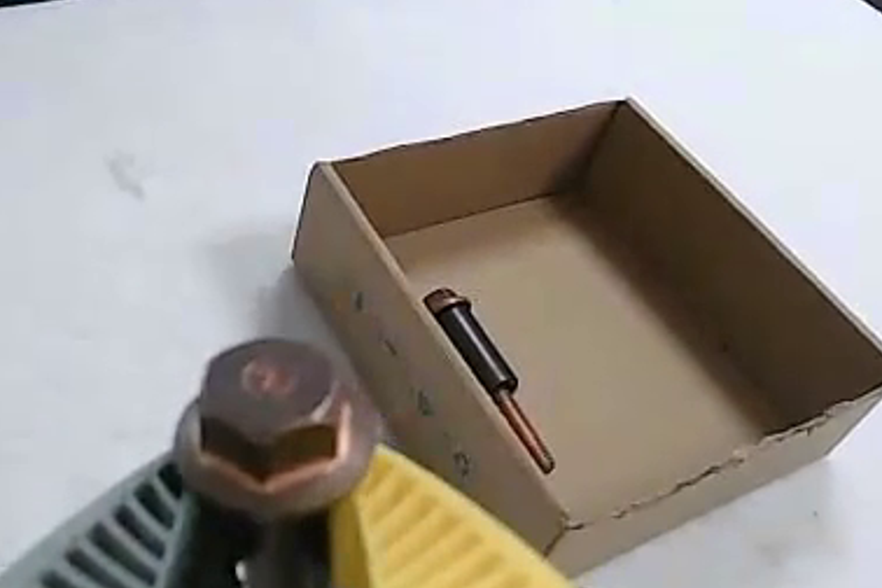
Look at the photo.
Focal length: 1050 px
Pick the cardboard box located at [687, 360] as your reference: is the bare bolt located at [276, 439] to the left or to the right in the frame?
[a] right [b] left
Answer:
b
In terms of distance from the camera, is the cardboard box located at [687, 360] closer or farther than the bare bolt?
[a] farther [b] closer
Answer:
a
